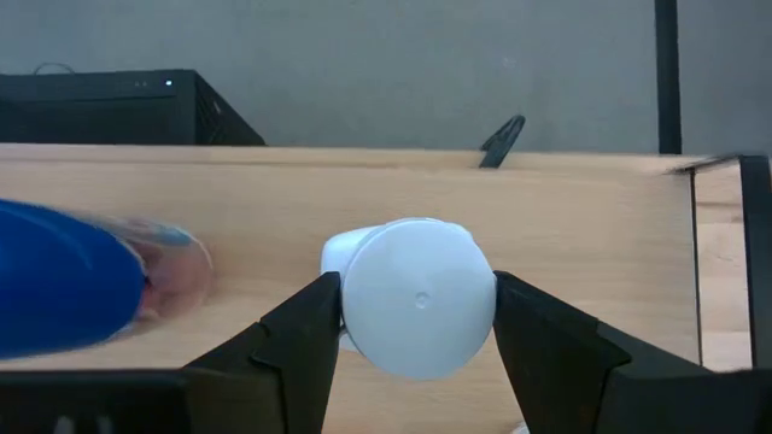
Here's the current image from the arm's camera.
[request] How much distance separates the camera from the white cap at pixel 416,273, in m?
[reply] Approximately 0.099 metres.
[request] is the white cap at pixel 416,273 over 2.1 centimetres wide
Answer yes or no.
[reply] yes
